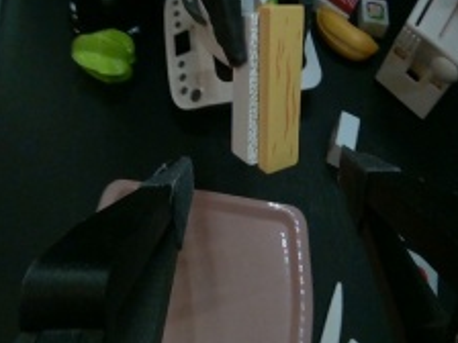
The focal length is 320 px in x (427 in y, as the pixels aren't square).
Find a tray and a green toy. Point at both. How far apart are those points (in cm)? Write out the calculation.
Tray: pixel (213, 278), depth ~ 33.2 cm
Green toy: pixel (105, 54), depth ~ 39.1 cm
Difference across the image ~ 23.2 cm
Depth difference = 39.1 - 33.2 = 5.9 cm
Distance = sqrt(difference across the image**2 + depth difference**2) = sqrt(23.2**2 + 5.9**2) = 23.9 cm
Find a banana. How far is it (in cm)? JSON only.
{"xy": [352, 33], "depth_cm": 44.5}
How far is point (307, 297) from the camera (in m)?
0.327
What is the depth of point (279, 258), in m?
0.345
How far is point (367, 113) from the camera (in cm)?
42.2
